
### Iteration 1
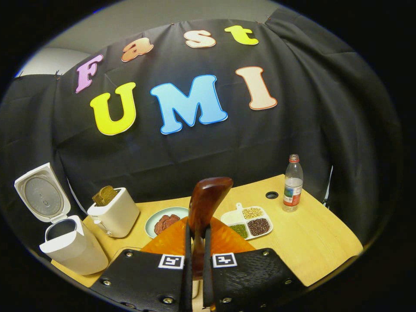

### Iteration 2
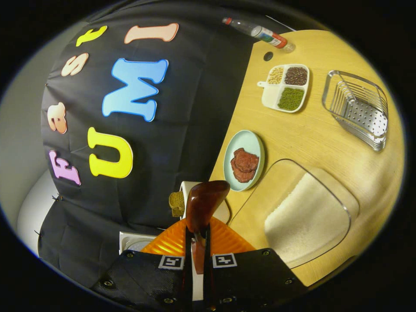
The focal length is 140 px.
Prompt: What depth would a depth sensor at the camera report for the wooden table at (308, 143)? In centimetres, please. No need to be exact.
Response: about 23 centimeters

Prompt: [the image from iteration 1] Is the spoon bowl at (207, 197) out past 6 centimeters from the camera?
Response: yes

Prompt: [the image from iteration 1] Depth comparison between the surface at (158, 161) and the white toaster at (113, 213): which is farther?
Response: the surface at (158, 161)

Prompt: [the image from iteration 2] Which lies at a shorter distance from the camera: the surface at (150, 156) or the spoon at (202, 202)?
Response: the spoon at (202, 202)

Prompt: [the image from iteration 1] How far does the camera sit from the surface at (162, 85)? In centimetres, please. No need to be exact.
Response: about 61 centimeters

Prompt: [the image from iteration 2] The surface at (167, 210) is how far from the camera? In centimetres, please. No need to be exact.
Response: about 85 centimeters

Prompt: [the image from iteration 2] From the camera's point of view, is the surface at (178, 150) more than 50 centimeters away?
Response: yes

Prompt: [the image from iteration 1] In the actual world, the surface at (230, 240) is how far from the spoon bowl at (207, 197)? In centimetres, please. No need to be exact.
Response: about 5 centimeters

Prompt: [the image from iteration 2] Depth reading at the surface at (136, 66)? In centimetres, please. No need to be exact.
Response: about 46 centimeters

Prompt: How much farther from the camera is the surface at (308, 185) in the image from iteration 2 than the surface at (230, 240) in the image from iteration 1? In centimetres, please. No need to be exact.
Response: 13 centimeters

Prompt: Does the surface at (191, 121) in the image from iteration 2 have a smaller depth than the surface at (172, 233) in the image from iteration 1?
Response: no

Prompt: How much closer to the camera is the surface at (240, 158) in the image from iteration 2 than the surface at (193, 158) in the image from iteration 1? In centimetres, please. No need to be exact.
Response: 26 centimeters

